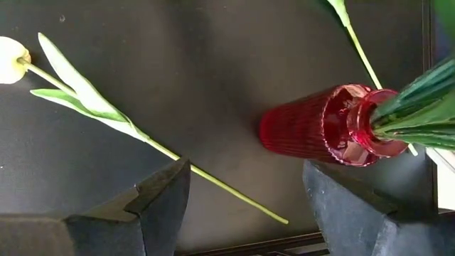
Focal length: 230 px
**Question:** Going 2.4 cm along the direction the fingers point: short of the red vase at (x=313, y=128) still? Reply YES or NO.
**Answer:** YES

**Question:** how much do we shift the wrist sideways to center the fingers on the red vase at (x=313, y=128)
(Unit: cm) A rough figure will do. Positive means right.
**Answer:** 4

